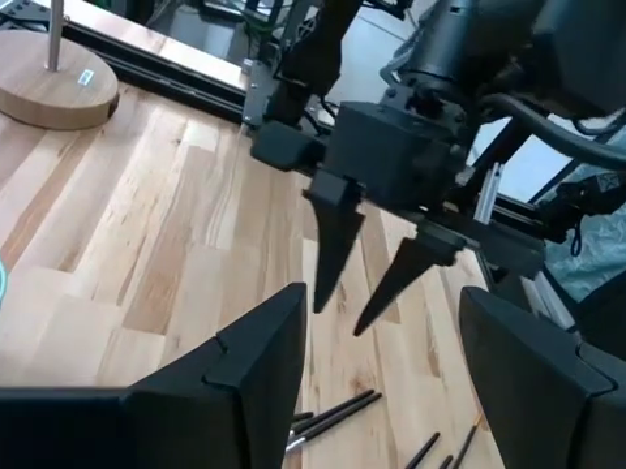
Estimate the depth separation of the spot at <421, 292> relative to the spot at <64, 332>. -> about 0.219 meters
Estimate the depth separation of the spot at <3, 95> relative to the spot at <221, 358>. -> about 0.403 meters
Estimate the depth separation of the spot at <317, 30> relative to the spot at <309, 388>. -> about 0.135 meters
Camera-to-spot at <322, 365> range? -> about 0.437 meters
